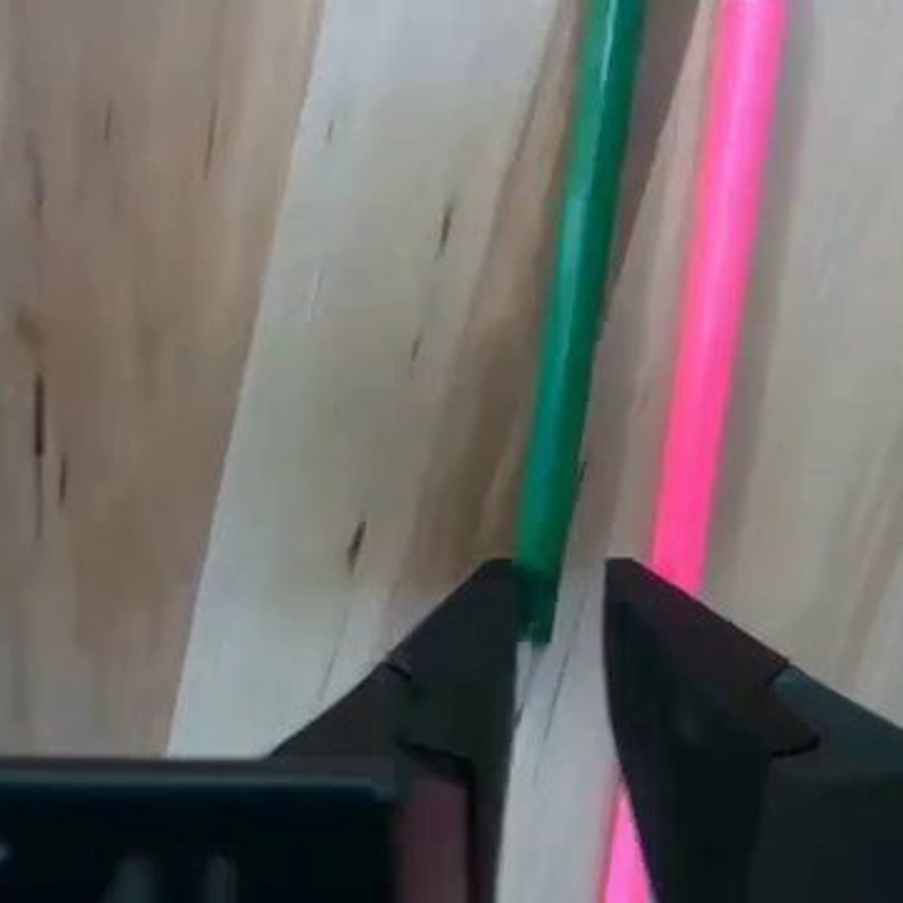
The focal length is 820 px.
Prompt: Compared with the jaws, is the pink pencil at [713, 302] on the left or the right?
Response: right

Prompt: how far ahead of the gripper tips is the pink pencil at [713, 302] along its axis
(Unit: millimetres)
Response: around 13 mm

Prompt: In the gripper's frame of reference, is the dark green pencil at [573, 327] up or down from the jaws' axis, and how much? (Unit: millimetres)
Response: up: 36 mm

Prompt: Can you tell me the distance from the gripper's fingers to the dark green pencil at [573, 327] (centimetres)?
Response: around 3.6 cm

